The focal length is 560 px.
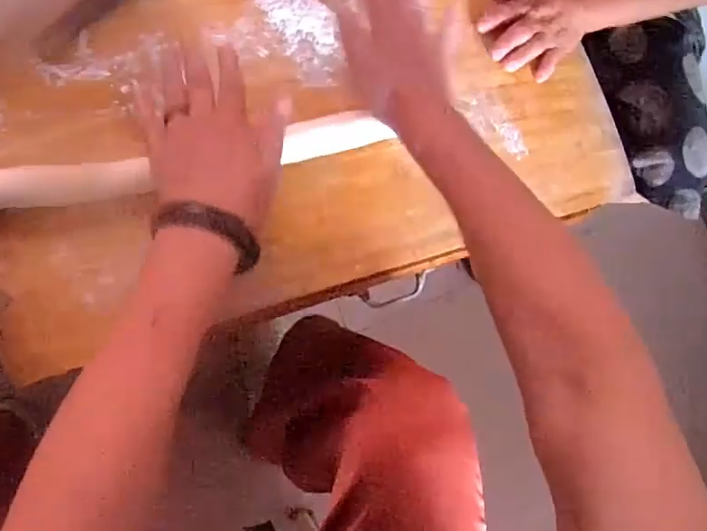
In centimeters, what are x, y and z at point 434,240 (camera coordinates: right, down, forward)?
(8.0, -2.5, 53.9)

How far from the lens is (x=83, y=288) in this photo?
38.8 cm

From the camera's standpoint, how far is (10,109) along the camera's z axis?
0.392 m

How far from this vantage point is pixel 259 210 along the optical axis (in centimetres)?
36.5

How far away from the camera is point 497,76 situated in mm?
562

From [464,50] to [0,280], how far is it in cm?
49.3

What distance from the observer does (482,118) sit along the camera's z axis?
54.7cm

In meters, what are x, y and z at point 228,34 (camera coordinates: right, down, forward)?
(-0.100, -0.209, 0.464)

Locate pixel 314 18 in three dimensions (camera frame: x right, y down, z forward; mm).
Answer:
(-24, -233, 494)

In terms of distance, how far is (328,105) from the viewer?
483 millimetres

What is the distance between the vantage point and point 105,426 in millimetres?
250

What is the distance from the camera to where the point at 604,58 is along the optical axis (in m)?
0.630

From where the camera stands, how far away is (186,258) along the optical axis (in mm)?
330
